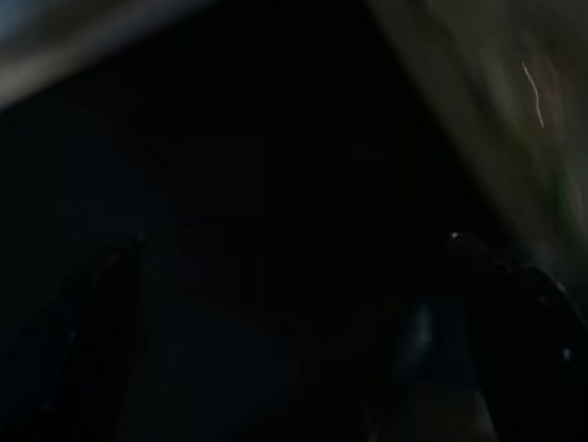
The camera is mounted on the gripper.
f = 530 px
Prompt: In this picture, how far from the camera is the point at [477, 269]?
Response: 98 mm

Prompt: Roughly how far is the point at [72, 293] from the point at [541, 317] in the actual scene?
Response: 70 mm

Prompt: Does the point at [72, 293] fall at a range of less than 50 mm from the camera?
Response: no

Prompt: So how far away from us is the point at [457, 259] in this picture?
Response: 106 mm

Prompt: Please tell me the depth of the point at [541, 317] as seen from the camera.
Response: 79 mm

